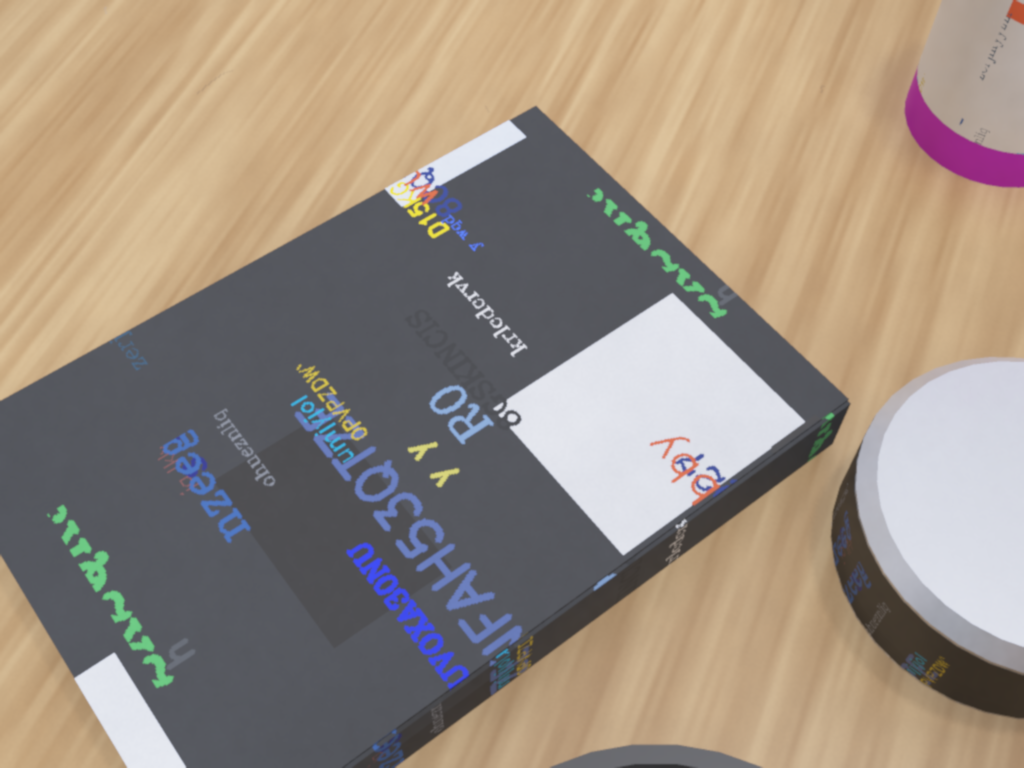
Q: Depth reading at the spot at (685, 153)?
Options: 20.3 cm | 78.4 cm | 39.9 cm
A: 39.9 cm
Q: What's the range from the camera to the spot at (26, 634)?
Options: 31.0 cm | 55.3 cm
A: 31.0 cm
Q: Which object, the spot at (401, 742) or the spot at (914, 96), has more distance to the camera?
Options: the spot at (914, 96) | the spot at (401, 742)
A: the spot at (914, 96)
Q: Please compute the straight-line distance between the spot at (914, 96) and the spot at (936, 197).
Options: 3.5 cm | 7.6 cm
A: 3.5 cm
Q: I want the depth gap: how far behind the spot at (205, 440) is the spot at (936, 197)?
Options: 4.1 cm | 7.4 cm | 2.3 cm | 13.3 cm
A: 7.4 cm
